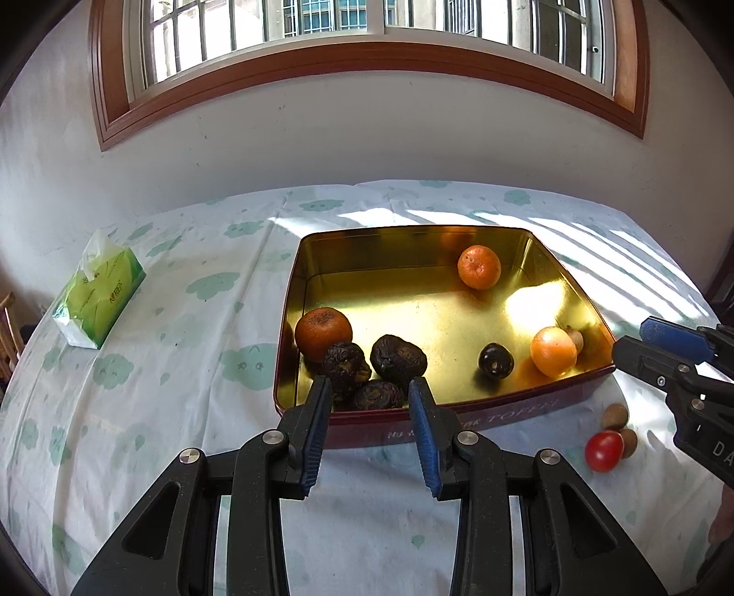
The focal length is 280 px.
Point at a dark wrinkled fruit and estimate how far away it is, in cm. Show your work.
Position in the image: (345, 362)
Opposite edges: (335, 344), (354, 392)
Apparent size = sqrt((354 - 335)^2 + (392 - 344)^2) = 52 px
Physical size ≈ 3.3 cm
Distance from the camera = focal length * physical size / apparent size = 280 * 3.3 / 52 = 17.8 cm
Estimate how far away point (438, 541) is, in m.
0.117
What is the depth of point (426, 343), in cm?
22.1
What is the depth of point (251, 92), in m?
0.427
